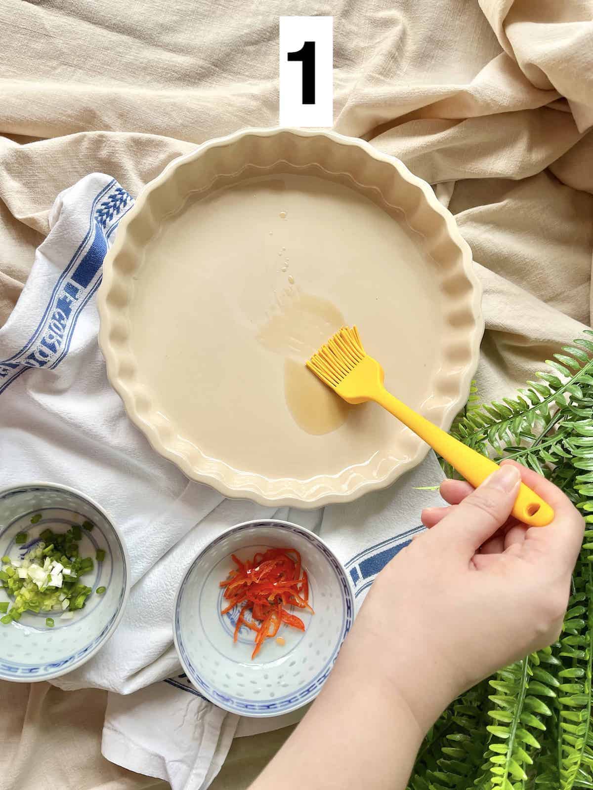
Prompt: Could you estimate how far the blue and white ceramic bowl at [273, 661] is from the camera? Give it in mm. Digits only.
Response: 637

Prompt: What is the distance between the camera and the yellow silicone basting brush at [368, 385]? Give it in mm. Digits only.
Response: 613

Prompt: Can you estimate how far the cream ceramic pie dish at [276, 306] is from the blue and white ceramic bowl at [273, 661]? Give it in mm. Digits only.
Response: 253

